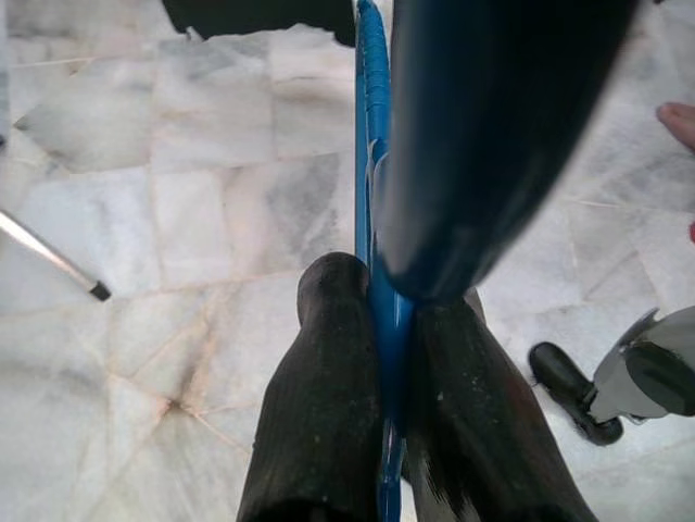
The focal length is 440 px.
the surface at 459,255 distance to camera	79 mm
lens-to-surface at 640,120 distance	920 mm
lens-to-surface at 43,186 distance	921 mm
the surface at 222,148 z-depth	932 mm
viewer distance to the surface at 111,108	969 mm
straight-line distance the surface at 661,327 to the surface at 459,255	445 mm
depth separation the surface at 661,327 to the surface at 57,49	602 mm
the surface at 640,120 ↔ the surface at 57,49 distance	1336 mm
